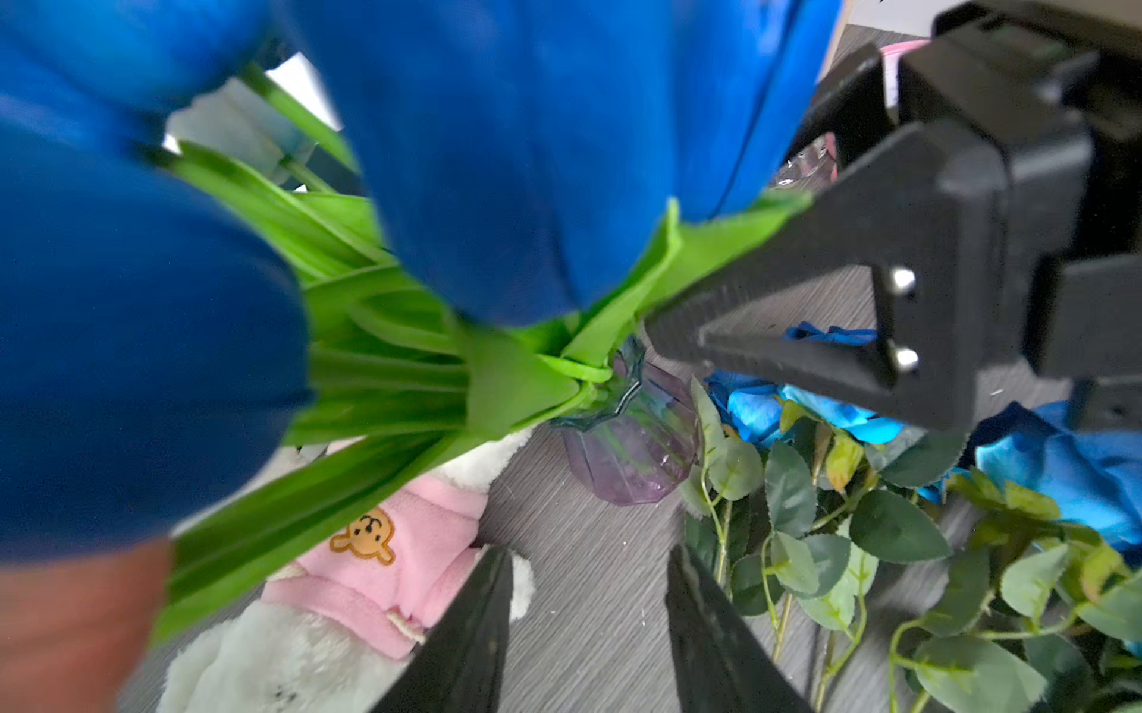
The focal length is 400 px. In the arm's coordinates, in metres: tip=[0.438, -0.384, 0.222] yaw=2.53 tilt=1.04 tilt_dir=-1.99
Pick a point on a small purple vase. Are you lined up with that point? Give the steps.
Small purple vase: at (636, 461)
Where the gripper would land, going straight down: (680, 585)
Error right in the image ≈ -0.007 m
Error up in the image ≈ 0.056 m
Image right, in the arm's axes = (cos(yaw), sin(yaw)) = (cos(2.53), sin(2.53)) = (-0.819, 0.574)
Image up, in the arm's axes = (-sin(yaw), cos(yaw)) = (-0.574, -0.819)
Move = error right × image right + error up × image up = -0.007 × (-0.819, 0.574) + 0.056 × (-0.574, -0.819) = (-0.026, -0.050) m
Target = tip + move = (0.438, -0.384) + (-0.026, -0.050) = (0.412, -0.434) m
Length of the move = √((-0.026)² + (-0.050)²) = 0.056 m
Lined up (within 0.02 m)? 0.056 ≥ 0.02, so no
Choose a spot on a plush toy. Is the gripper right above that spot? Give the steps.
Plush toy: at (315, 649)
Where the gripper would land, going straight down: (680, 585)
Error right in the image ≈ -0.199 m
Error up in the image ≈ -0.030 m
Image right, in the arm's axes = (cos(yaw), sin(yaw)) = (cos(2.53), sin(2.53)) = (-0.819, 0.574)
Image up, in the arm's axes = (-sin(yaw), cos(yaw)) = (-0.574, -0.819)
Move = error right × image right + error up × image up = -0.199 × (-0.819, 0.574) + (-0.030) × (-0.574, -0.819) = (0.180, -0.090) m
Target = tip + move = (0.438, -0.384) + (0.180, -0.090) = (0.618, -0.474) m
Length of the move = √(0.180² + (-0.090)²) = 0.201 m
Lined up (within 0.02 m)? 0.201 ≥ 0.02, so no
